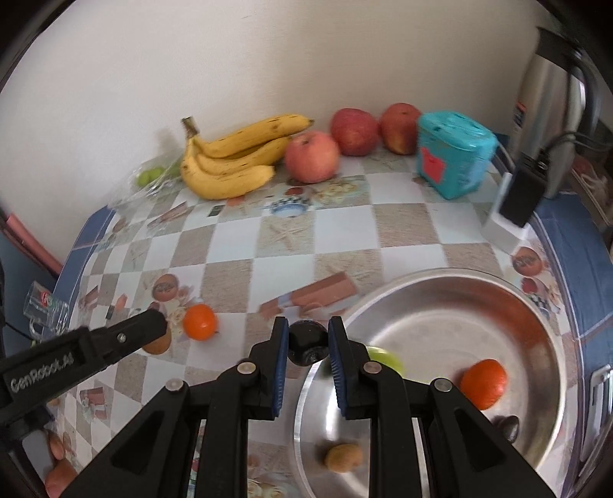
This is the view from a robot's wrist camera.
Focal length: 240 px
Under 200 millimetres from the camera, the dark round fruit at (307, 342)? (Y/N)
Y.

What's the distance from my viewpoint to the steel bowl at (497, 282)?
Roughly 145 millimetres.

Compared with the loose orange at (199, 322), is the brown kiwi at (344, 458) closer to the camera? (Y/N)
Y.

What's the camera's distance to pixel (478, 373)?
Roughly 119 millimetres.

